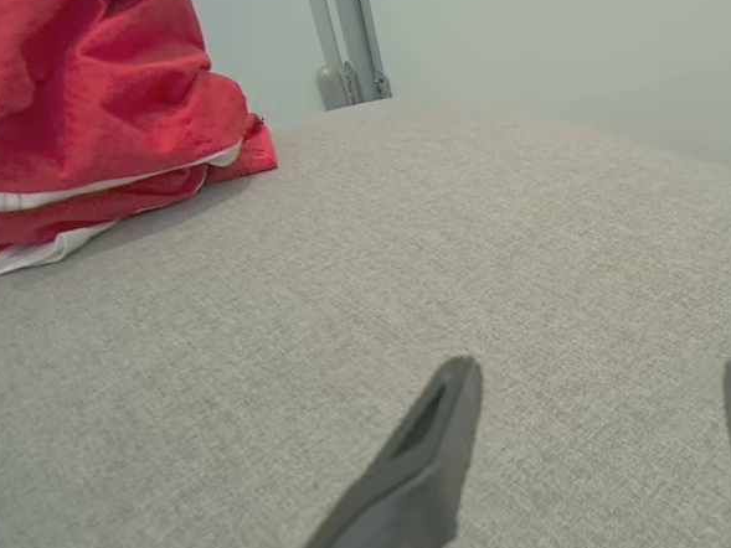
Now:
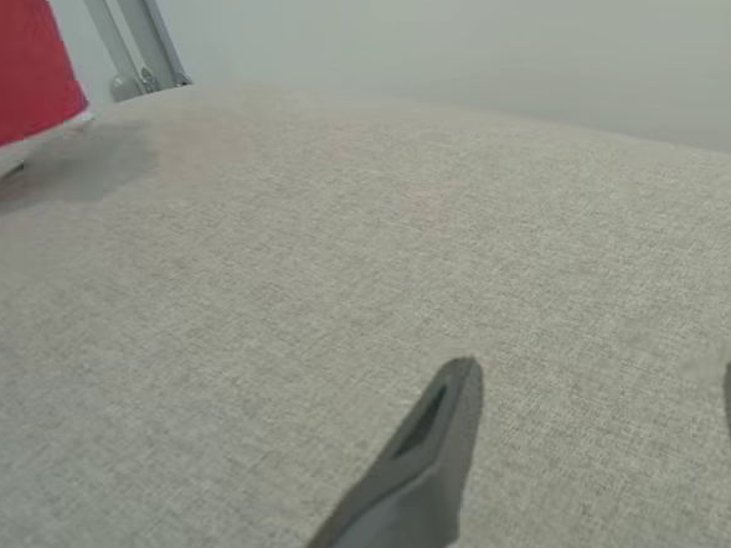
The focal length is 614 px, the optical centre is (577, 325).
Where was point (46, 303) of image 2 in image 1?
[314, 324]
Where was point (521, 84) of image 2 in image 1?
[715, 122]
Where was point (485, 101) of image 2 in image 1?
[673, 133]
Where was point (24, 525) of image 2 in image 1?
out of view
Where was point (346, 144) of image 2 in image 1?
[583, 188]
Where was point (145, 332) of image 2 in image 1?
[415, 378]
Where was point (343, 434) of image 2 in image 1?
out of view
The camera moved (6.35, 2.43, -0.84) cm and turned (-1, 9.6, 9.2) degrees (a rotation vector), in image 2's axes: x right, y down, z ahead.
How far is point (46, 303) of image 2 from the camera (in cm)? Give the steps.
In image 1: (314, 324)
Lens distortion: too large to triangulate
Depth by eye ≈ 23.3 cm
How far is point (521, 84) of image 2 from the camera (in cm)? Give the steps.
In image 1: (715, 122)
Lens distortion: small
With the camera's turn undone = (715, 122) rotated by (1, -9.6, -9.2) degrees = (576, 103)
Disparity in x = 576 − 521 = 55 px
Pixels from centre = 576 − 577 = -1 px
Depth = (focal length × move right − pixels from centre × move ahead) / disparity = (614 × 6.35 − (-1) × (-0.84)) / 55 = (3898.9 − 0.84) / 55 = 3898.06 / 55 = 70.9 cm
